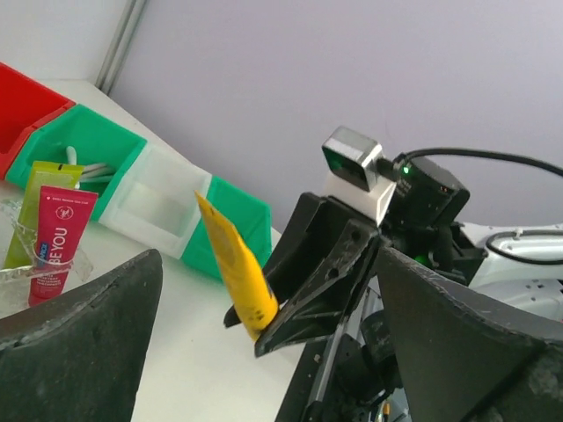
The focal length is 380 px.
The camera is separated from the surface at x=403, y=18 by 27 in.
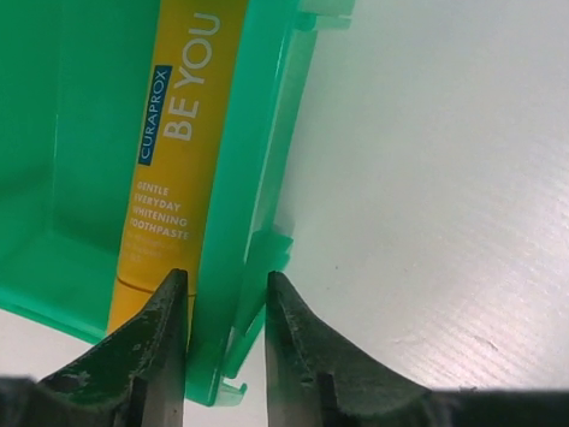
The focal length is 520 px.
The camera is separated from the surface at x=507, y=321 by 7 in.
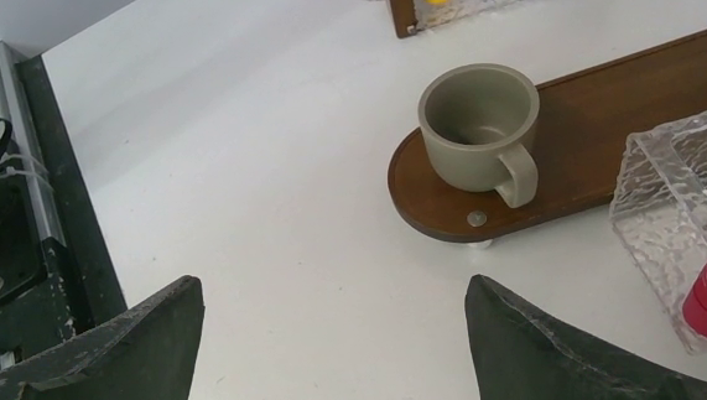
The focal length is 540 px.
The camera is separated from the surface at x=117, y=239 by 17 in.
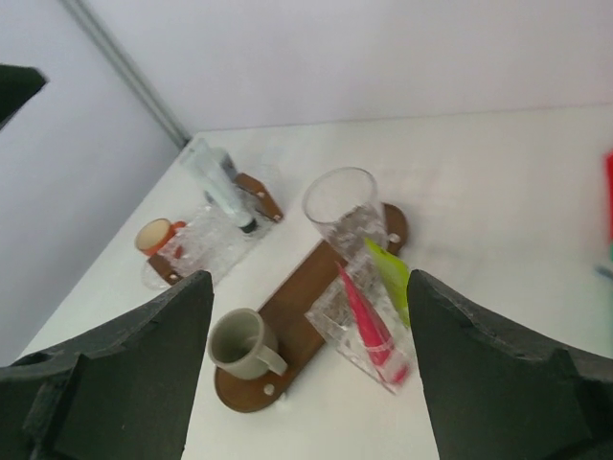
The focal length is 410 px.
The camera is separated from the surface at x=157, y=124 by 38 in.
